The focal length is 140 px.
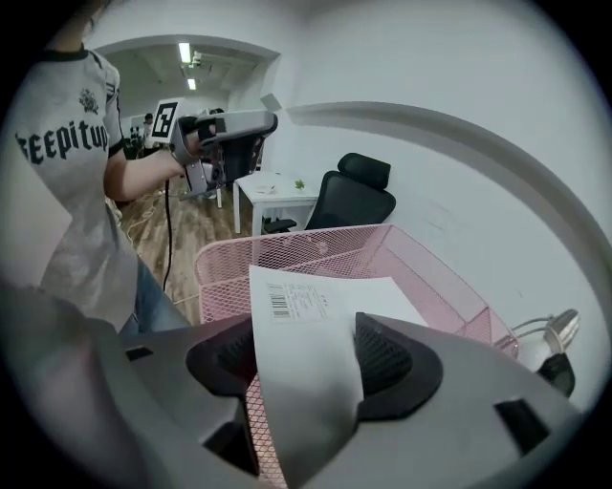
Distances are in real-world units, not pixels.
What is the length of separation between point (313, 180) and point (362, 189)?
60.9 centimetres

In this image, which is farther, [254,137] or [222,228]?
[222,228]

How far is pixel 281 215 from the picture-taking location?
1950mm

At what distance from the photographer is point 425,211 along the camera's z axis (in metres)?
0.669

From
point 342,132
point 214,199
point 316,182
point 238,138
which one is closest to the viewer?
point 238,138

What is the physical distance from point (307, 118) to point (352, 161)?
0.872 m

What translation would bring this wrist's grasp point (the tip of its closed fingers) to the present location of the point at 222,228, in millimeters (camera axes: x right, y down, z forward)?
(-1219, -266, 1793)

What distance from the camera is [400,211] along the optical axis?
78.4 cm

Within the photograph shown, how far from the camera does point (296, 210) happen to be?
62.08 inches

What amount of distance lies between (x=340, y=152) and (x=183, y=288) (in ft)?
6.263

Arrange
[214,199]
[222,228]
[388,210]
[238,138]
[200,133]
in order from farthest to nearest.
1. [214,199]
2. [222,228]
3. [388,210]
4. [238,138]
5. [200,133]

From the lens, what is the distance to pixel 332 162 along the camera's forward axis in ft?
3.641

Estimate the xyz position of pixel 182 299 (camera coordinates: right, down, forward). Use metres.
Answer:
(-1.181, 0.528, 1.057)

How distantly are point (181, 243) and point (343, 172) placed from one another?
81.64 inches

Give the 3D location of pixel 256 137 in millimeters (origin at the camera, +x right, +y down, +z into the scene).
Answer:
(-73, -153, 173)

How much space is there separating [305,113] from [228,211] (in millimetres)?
1883

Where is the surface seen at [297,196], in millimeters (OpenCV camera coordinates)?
(-72, -358, 1058)

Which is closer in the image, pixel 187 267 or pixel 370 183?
pixel 370 183

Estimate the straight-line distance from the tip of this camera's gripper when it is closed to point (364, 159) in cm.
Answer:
100.7

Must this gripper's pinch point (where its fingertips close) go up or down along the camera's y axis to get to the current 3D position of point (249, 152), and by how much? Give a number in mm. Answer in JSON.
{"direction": "up", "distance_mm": 194}

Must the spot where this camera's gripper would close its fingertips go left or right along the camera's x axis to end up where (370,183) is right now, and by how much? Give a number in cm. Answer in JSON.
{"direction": "right", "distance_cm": 40.3}

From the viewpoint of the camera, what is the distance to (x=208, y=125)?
136 mm

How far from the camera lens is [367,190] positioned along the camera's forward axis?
33.43 inches

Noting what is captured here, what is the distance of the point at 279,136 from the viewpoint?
1647 mm

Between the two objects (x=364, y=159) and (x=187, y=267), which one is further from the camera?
(x=187, y=267)

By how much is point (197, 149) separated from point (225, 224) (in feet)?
6.962

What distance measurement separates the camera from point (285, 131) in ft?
5.034
